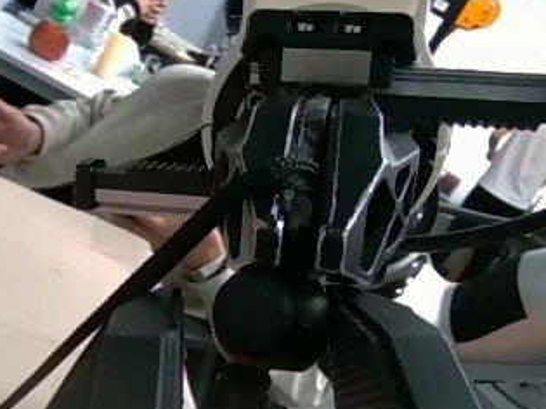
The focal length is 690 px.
1. From the camera's point of view, is the point at (96,12) more than 78 inches away?
no
2. From the camera's point of view, is the point at (352,182) more than 3 inches away?
yes
3. From the camera's point of view, is the point at (42,58) more than 40 inches away?
yes
4. From the camera's point of view, is the point at (151,177) more than 3 inches away?
yes
5. From the camera's point of view, is the point at (148,337) more than 5 inches away?
no
6. From the camera's point of view, is the point at (137,111) more than 60 inches away?
no
